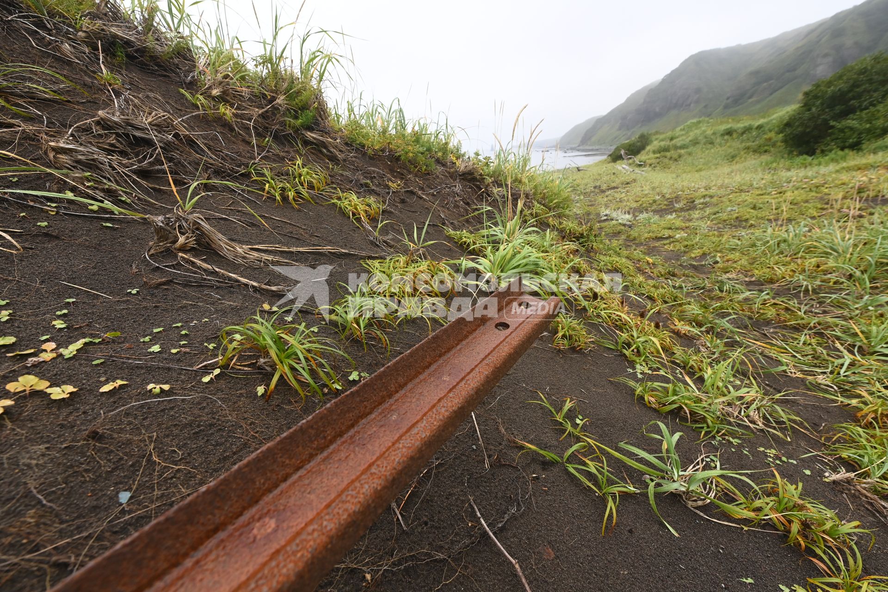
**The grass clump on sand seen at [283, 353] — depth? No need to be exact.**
828 mm

